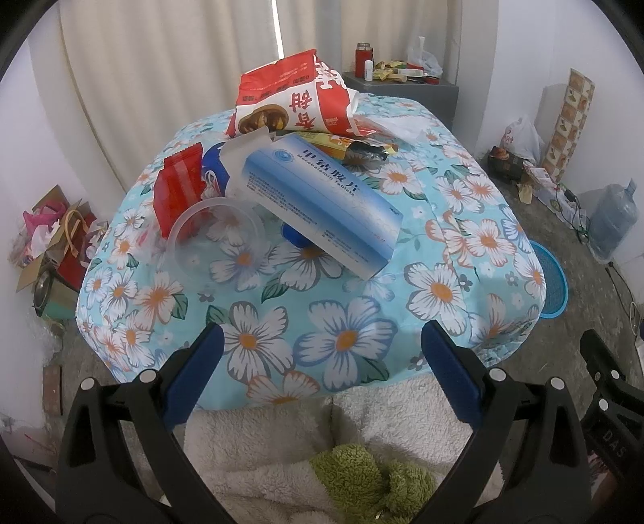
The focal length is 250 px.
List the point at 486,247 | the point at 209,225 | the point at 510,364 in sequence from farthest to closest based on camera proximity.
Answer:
the point at 510,364 → the point at 209,225 → the point at 486,247

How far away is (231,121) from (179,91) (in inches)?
41.49

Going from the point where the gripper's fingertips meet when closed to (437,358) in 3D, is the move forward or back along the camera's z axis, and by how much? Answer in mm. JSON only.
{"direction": "back", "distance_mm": 43}

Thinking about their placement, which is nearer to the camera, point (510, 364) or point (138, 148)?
point (510, 364)

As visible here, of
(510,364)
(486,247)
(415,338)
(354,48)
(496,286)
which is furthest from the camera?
(354,48)

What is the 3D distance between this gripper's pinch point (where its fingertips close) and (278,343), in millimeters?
62

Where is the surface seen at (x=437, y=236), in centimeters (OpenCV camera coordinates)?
(11.4, -2.1, 22.9)

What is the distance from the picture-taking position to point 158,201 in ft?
0.603

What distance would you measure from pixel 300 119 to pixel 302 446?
320 millimetres

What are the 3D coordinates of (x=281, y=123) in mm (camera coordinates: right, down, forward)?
(-44, -142, 234)

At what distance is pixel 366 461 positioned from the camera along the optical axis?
0.483 feet

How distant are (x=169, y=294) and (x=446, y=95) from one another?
1363 mm

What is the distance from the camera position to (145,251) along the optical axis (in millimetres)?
246

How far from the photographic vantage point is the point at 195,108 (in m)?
0.964

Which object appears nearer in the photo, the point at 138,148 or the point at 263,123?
the point at 263,123

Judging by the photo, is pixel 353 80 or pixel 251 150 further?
pixel 353 80

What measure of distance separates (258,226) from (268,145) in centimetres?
9.3

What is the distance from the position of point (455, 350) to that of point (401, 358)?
0.319ft

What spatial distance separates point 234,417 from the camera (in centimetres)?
17.6

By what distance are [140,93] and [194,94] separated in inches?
12.22

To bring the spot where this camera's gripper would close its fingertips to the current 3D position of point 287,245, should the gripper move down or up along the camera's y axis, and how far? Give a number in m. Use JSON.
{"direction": "up", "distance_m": 0.046}

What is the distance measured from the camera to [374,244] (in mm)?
173

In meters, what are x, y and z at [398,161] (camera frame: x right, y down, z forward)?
(0.100, -0.128, 0.303)

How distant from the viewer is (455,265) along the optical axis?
0.683 ft

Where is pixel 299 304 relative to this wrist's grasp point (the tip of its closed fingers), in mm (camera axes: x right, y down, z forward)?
(-19, 3, 63)

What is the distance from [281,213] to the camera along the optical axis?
0.180 meters

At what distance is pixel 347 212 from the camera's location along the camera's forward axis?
0.179m
